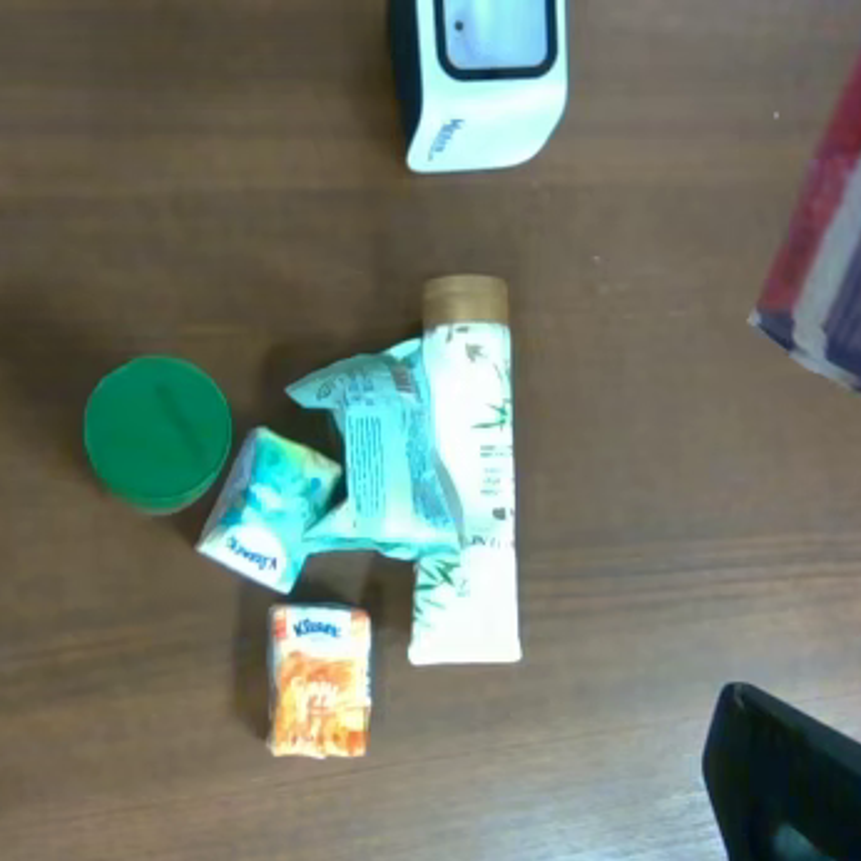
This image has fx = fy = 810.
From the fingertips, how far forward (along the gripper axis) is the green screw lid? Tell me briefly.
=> Approximately 25.9 centimetres.
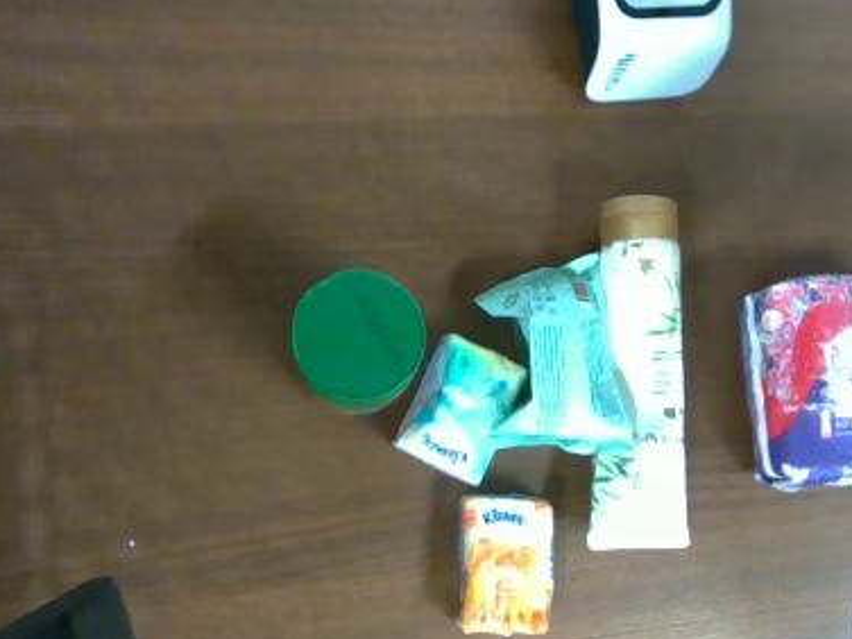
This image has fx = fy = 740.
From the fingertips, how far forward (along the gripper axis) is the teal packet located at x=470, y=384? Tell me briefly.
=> Approximately 29.8 centimetres.
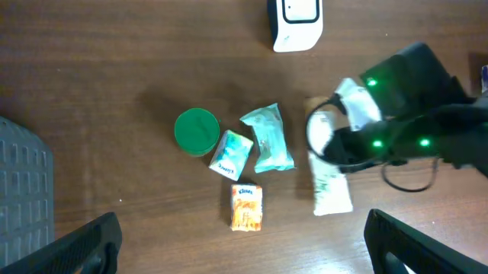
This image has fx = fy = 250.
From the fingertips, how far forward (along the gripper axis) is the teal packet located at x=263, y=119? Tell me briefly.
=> Approximately 32.5 centimetres.
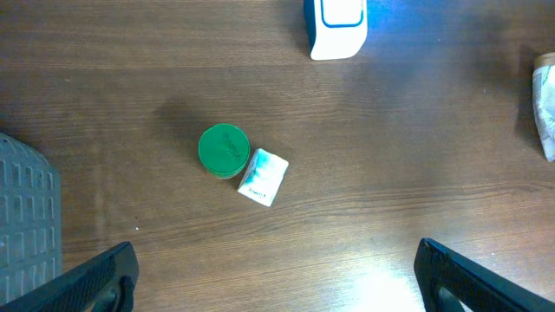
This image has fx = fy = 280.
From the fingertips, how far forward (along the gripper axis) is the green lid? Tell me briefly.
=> Approximately 26.1 centimetres.
